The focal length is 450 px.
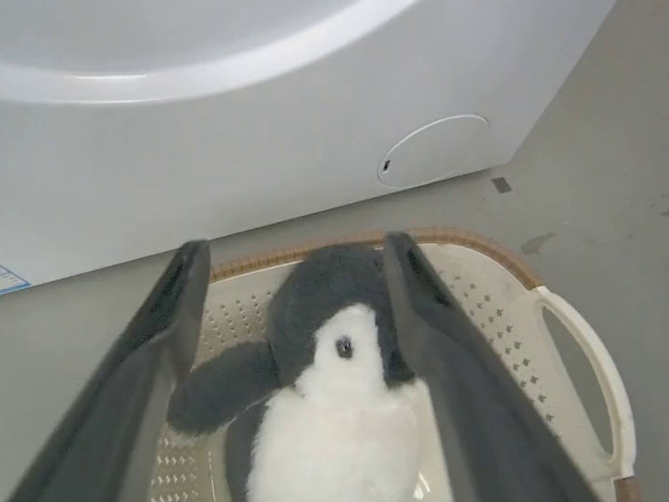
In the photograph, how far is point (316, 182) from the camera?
0.435 meters

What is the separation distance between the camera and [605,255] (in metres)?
0.539

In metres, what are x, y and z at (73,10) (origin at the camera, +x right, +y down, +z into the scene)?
(-0.150, -0.139, 0.244)

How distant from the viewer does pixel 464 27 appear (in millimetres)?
327

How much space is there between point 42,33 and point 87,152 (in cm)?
8.6

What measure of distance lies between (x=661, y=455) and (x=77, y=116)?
57.8cm

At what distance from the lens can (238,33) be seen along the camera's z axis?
0.944ft

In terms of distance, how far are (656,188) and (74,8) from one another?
0.649 metres

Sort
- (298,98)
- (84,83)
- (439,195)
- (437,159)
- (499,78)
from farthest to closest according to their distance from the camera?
(439,195) → (437,159) → (499,78) → (298,98) → (84,83)

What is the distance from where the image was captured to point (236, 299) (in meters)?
0.349

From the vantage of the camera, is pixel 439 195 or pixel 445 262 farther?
pixel 439 195

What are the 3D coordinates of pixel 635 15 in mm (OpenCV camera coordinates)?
(459, -361, 704)

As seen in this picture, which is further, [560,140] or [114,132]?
[560,140]

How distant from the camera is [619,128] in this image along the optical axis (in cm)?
61.8

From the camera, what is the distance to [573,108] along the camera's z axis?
2.047 feet

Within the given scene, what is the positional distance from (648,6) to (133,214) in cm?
81.7

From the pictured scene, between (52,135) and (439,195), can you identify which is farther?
(439,195)

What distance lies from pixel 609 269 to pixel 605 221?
0.207 ft

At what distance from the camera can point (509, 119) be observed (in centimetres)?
45.6

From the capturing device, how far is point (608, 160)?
23.47 inches

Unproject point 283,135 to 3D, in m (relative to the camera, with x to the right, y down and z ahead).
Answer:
(-0.042, -0.094, 0.361)

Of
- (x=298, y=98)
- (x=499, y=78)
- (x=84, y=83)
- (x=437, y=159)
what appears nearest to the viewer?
(x=84, y=83)

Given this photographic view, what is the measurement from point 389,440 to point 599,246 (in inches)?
15.33
